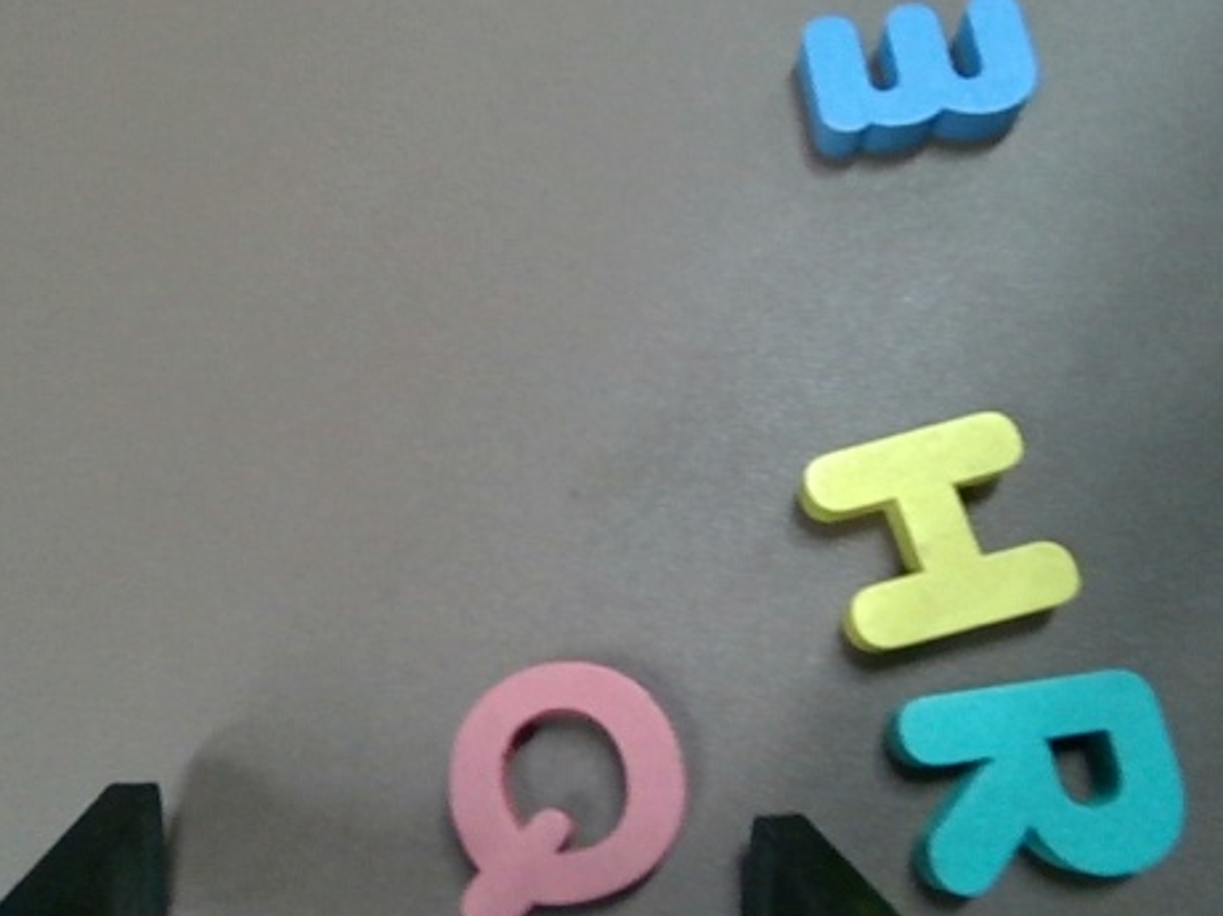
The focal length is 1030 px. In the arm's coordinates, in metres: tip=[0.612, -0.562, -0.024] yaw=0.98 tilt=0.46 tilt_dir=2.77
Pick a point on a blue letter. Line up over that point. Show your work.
Blue letter: pixel (1009, 808)
Going straight down, the gripper lands at: (466, 844)
Offset right in the image ~ 0.076 m
Offset up in the image ~ 0.004 m
Image right, in the arm's axes = (cos(yaw), sin(yaw)) = (cos(0.98), sin(0.98)) = (0.557, 0.830)
Image up, in the arm's axes = (-sin(yaw), cos(yaw)) = (-0.830, 0.557)
Move = offset right * image right + offset up * image up = 0.076 * (0.557, 0.830) + 0.004 * (-0.830, 0.557) = (0.039, 0.065) m
Target = tip + move = (0.612, -0.562) + (0.039, 0.065) = (0.651, -0.497) m
Distance to move = sqrt(0.039**2 + 0.065**2) = 0.076 m
Lined up to begin with (within 0.02 m)? 0.076 >= 0.02, so no
